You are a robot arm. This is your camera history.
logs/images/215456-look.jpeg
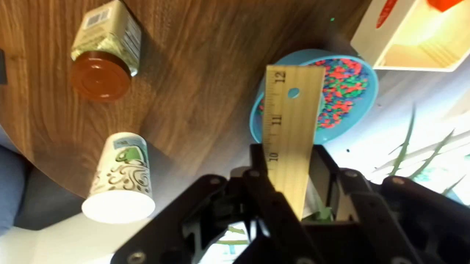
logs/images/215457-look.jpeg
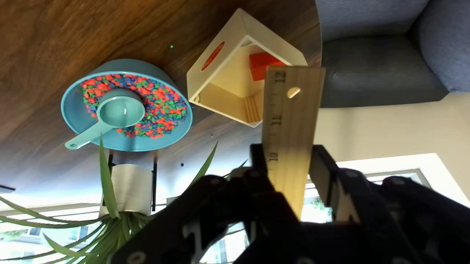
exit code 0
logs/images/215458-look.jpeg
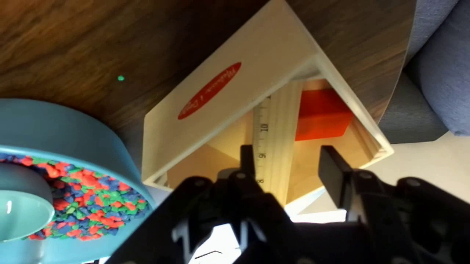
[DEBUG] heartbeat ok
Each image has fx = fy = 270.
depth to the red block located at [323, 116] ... 21.4 centimetres
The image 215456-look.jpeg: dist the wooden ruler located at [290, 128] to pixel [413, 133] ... 57.8 centimetres
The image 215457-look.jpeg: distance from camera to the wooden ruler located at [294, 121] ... 15.1 centimetres
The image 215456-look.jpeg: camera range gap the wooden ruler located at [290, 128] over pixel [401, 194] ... 4.2 centimetres
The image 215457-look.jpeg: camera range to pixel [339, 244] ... 8.6 centimetres
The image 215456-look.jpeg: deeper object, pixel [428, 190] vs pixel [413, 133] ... pixel [413, 133]
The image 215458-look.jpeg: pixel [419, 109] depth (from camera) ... 108.9 centimetres
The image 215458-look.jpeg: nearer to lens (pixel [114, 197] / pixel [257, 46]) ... pixel [257, 46]
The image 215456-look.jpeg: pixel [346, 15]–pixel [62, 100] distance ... 38.0 centimetres
